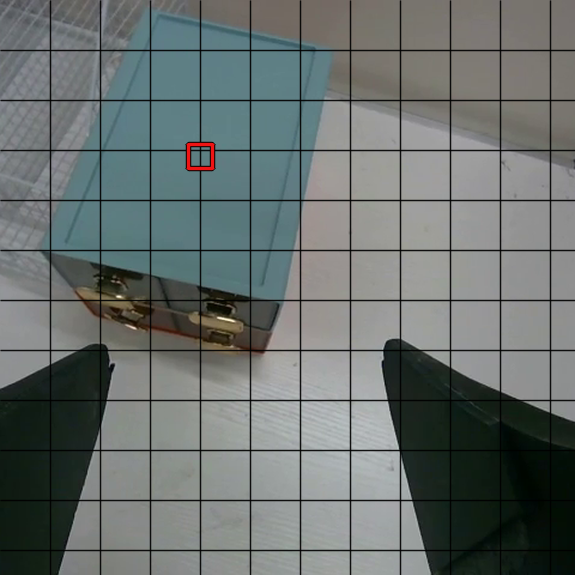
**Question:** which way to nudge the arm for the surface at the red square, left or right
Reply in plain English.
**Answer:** To line up with the surface at the red square, the gripper must shift left.

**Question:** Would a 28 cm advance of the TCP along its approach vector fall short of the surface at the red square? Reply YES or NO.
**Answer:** NO.

